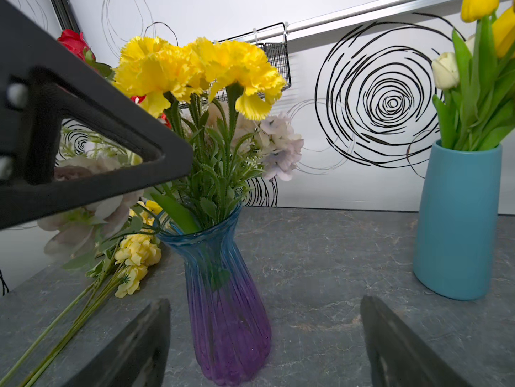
Q: Once the picture is rotated 180 degrees, which would have the smaller top-origin y pixel value, the bouquet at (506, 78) or the plain teal vase?
A: The plain teal vase.
Q: Where would you grab the plain teal vase, its right or left side, to pull it out toward the nearest side edge of the image?
A: Right.
Q: Between saying the bouquet is on the photo's right and saying it is on the photo's left, which is accurate, the first or the second?
A: The first.
Q: In the camera image, if the gripper moves a little to the left, is it moving away from or toward the plain teal vase?
A: Away from.
Q: To keep clear of the bouquet, should the operator jog the gripper to the left or right, as seen in the camera image?
A: Left.
